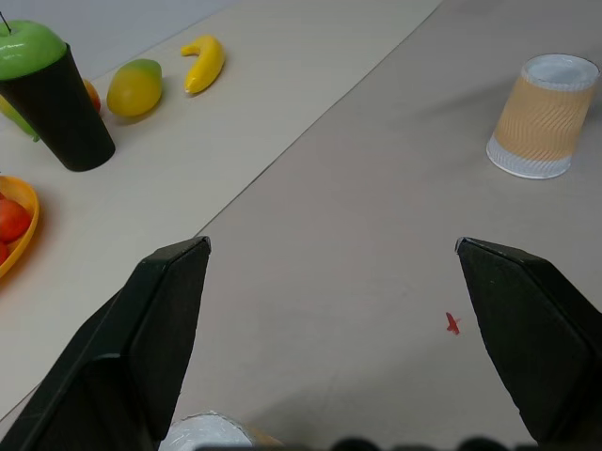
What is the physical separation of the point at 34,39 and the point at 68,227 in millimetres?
175

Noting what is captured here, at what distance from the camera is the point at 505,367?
8.1 centimetres

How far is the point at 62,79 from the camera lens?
357mm

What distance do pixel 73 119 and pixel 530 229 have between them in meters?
0.436

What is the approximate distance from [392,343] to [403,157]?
192mm

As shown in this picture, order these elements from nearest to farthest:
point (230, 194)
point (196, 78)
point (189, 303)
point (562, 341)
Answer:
point (562, 341)
point (189, 303)
point (230, 194)
point (196, 78)

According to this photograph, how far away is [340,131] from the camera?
40.4 centimetres

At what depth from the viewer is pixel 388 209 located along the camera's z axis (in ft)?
1.034

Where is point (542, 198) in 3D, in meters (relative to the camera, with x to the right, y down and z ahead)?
(0.196, -0.022, 0.299)

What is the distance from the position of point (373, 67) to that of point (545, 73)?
24.4cm

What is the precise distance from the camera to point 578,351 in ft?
0.198

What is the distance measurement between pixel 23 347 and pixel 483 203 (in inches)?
14.82

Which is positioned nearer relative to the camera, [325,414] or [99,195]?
[325,414]

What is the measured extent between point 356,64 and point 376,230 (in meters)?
0.301

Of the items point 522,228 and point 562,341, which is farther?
point 522,228

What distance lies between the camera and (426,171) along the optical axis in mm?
341

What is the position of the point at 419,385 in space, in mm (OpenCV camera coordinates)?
(69, 94, 216)

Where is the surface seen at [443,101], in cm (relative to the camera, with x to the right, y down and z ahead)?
(16.0, -14.1, 41.6)

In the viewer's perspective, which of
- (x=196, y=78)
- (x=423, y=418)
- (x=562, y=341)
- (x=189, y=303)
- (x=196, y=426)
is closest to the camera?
(x=562, y=341)

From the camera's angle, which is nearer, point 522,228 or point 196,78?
point 522,228

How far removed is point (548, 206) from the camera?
29.3 centimetres

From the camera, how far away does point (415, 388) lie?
0.215 m

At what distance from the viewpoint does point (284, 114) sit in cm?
44.2
